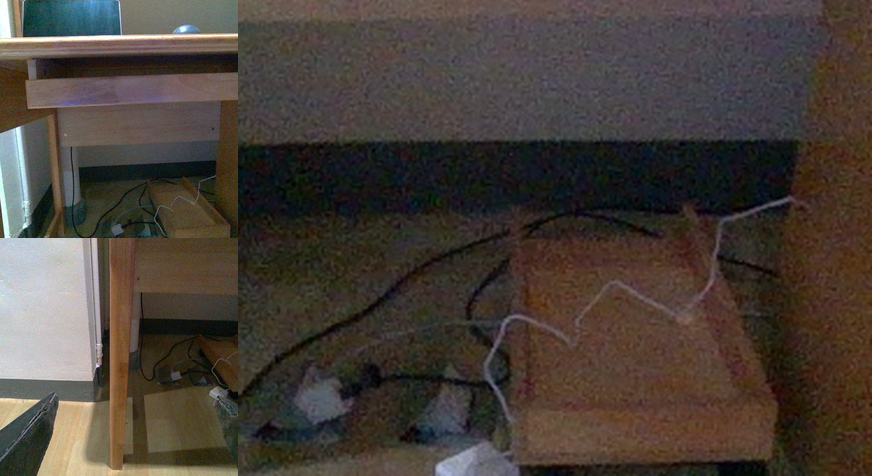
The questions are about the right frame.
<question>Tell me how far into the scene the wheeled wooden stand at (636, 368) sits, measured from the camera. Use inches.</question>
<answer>38.7</answer>
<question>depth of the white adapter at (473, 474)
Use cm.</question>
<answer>87.6</answer>
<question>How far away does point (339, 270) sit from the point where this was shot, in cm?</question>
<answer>130.0</answer>
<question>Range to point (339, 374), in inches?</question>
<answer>42.3</answer>
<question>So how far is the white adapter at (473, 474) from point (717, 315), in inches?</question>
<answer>13.2</answer>
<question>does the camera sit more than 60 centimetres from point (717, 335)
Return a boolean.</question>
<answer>True</answer>
